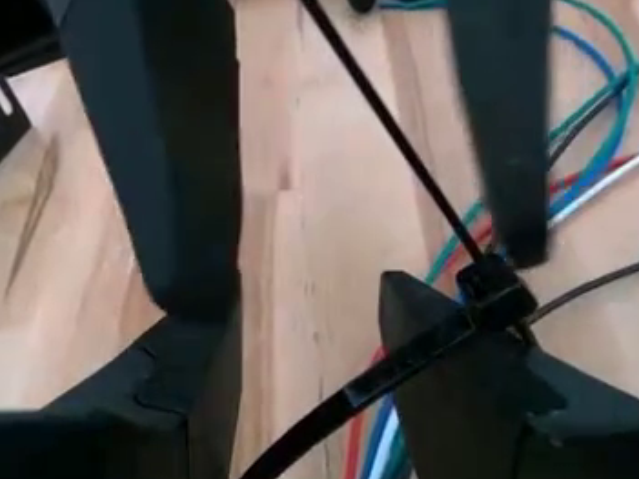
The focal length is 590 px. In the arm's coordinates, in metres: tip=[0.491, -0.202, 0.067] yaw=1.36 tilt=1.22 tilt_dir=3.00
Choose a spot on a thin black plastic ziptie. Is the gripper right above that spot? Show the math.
Thin black plastic ziptie: pixel (450, 332)
Going straight down, the gripper lands at: (355, 460)
Error right in the image ≈ 0.019 m
Error up in the image ≈ -0.022 m, after correcting for the viewing angle (in raw pixels, the point is above the landing spot)
Image right, in the arm's axes = (cos(yaw), sin(yaw)) = (cos(1.36), sin(1.36)) = (0.209, 0.978)
Image up, in the arm's axes = (-sin(yaw), cos(yaw)) = (-0.978, 0.209)
Move = error right × image right + error up × image up = 0.019 × (0.209, 0.978) + (-0.022) × (-0.978, 0.209) = (0.025, 0.014) m
Target = tip + move = (0.491, -0.202) + (0.025, 0.014) = (0.516, -0.188) m
Distance to move = √(0.025² + 0.014²) = 0.029 m
Lined up (within 0.02 m)? 0.029 ≥ 0.02, so no
